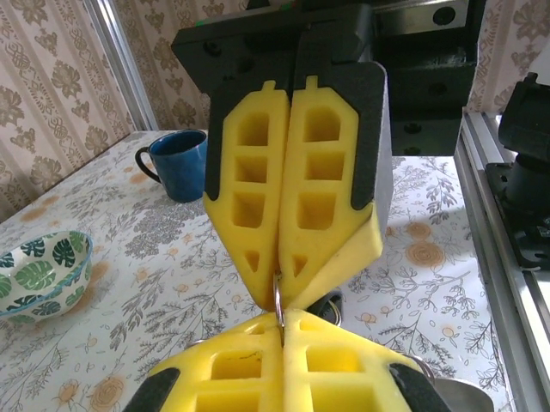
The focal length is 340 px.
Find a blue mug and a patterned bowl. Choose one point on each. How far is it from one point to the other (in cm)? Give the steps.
Blue mug: pixel (182, 180), depth: about 49.6 cm
Patterned bowl: pixel (43, 283), depth: about 39.5 cm
Difference in the image plane: about 19.1 cm
Depth difference = 49.6 - 39.5 = 10.1 cm
Total distance = sqrt(difference in the image plane^2 + depth difference^2) = sqrt(19.1^2 + 10.1^2) = 21.6 cm
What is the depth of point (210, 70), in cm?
12.4
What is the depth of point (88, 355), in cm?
32.0
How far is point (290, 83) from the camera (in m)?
0.10
